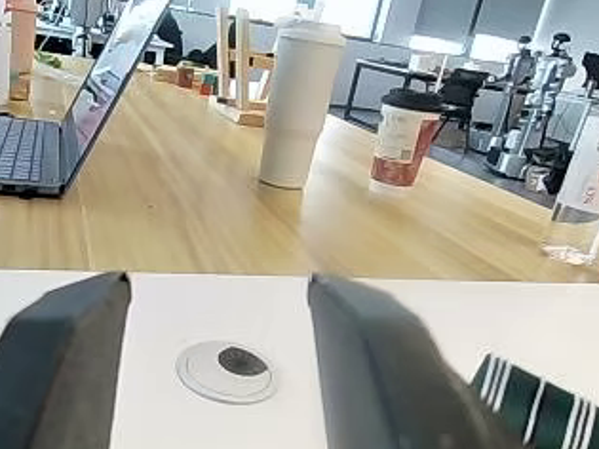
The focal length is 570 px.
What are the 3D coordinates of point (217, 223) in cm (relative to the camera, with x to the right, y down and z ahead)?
(-7.6, -0.1, 52.8)

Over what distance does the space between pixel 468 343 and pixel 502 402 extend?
0.098 m

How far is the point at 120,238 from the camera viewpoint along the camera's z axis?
449mm

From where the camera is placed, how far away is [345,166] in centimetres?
83.3

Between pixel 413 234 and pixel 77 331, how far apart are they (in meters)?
0.569

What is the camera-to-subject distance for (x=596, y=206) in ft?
2.163

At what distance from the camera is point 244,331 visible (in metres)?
0.345

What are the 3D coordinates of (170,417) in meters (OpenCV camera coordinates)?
(-0.060, 0.091, 0.262)

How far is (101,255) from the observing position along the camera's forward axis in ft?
1.356

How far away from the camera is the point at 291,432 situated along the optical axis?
274 millimetres

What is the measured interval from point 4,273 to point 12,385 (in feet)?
1.041

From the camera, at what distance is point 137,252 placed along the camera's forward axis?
1.417ft

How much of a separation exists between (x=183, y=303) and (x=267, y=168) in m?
0.350

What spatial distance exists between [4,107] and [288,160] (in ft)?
1.348

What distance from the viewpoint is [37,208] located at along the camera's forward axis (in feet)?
1.536

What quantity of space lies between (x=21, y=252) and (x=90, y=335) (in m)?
0.356

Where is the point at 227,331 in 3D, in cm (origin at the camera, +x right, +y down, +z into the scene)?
(-4.3, 6.4, 34.0)

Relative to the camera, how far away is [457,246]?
2.024ft
